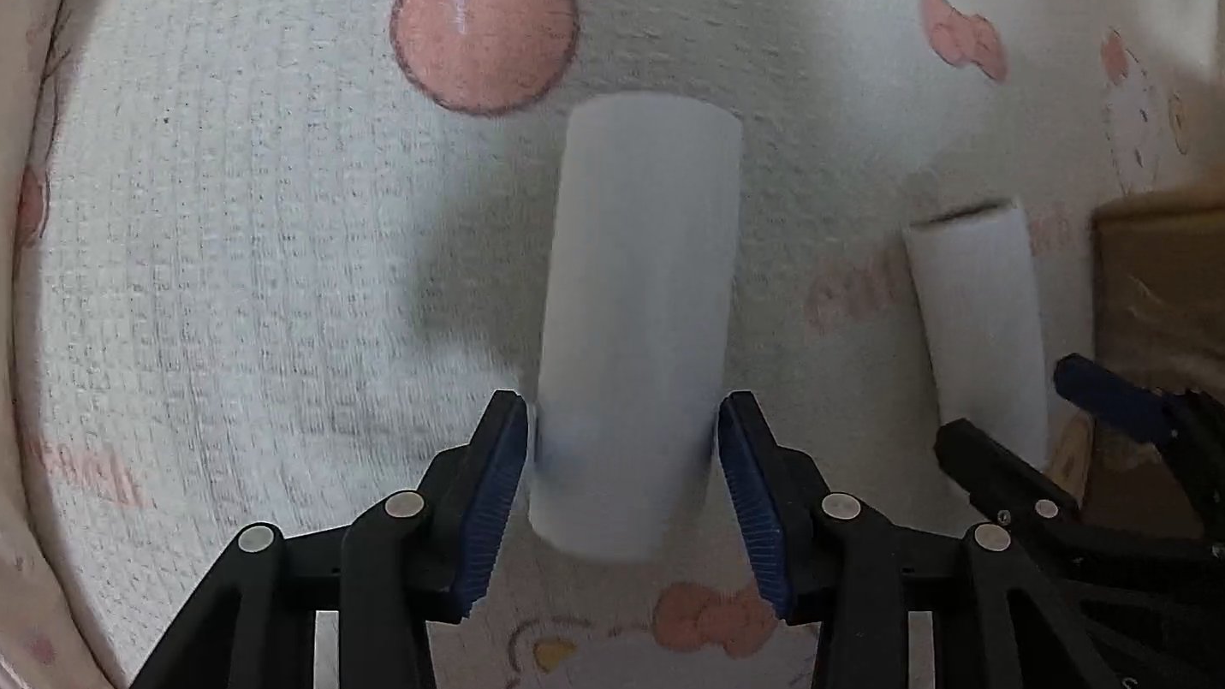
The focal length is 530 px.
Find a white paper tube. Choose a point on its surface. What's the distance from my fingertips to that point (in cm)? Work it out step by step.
Where the fingertips would meet: pixel (633, 410), depth: about 13.1 cm
White paper tube: pixel (643, 252), depth: about 10.3 cm
Ahead = object depth - fingertip depth = 10.3 - 13.1 = -2.8 cm
Right of the fingertips: about 0.2 cm
Down from the fingertips: about -3.9 cm
Straight-line distance = sqrt(ahead^2 + right^2 + down^2) = sqrt((-2.8)^2 + 0.2^2 + (-3.9)^2) = 4.8 cm
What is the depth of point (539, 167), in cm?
13.4
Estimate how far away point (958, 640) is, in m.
0.05
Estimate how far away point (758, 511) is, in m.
0.08
